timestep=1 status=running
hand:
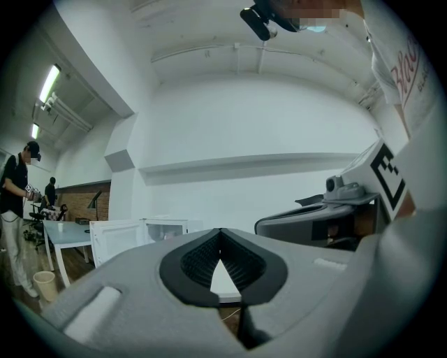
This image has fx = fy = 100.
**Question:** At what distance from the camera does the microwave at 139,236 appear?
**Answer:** Depth: 0.528 m.

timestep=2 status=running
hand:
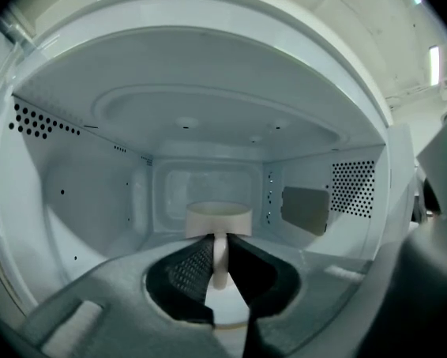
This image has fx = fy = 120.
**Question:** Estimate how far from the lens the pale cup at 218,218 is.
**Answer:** Around 0.116 m.

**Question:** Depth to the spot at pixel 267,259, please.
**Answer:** The camera is 0.063 m from the spot at pixel 267,259.

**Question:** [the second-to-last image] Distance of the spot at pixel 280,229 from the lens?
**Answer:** Its depth is about 0.091 m.

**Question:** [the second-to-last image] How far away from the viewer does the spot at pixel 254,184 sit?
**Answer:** Somewhere near 0.964 m.

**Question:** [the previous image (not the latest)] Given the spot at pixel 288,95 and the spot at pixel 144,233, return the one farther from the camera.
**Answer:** The spot at pixel 288,95.

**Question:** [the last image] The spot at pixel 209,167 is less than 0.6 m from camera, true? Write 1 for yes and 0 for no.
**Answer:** 1

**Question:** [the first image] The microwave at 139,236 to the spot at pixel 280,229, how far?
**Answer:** The distance is about 0.814 m.

